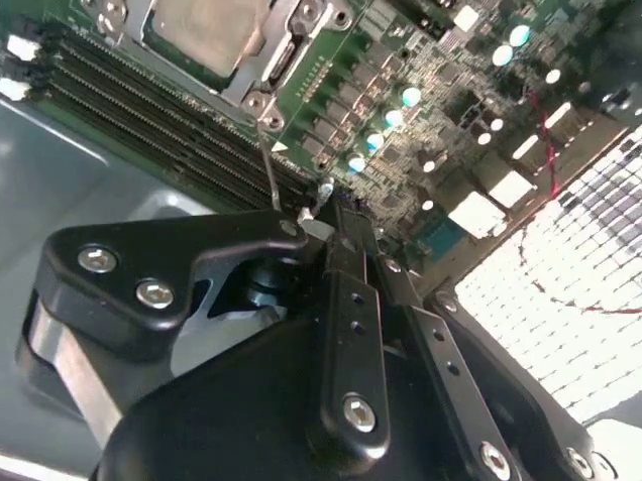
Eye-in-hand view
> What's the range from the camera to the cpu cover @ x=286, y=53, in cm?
Maybe 17.7 centimetres.
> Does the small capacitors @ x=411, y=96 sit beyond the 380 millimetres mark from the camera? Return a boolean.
False
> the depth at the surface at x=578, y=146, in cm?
The camera is 17.6 centimetres from the surface at x=578, y=146.
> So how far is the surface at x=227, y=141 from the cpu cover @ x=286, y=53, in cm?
It's about 5.3 centimetres.
